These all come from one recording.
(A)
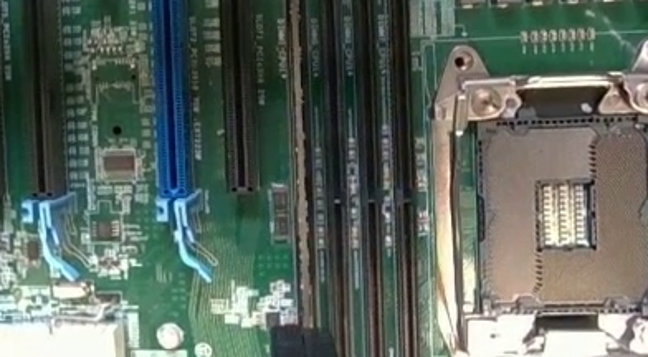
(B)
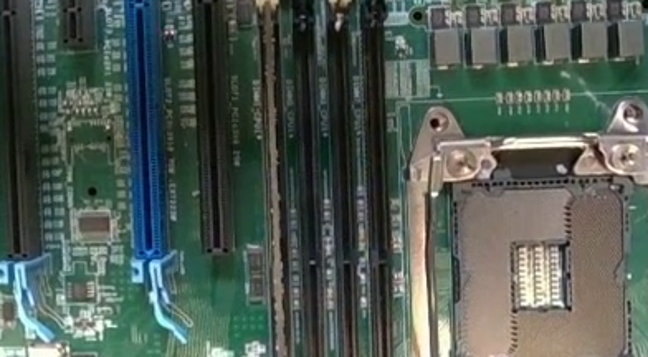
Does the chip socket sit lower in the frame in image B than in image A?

yes

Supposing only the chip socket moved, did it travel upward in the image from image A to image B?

no

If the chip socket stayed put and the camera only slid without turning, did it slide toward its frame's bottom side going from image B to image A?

yes

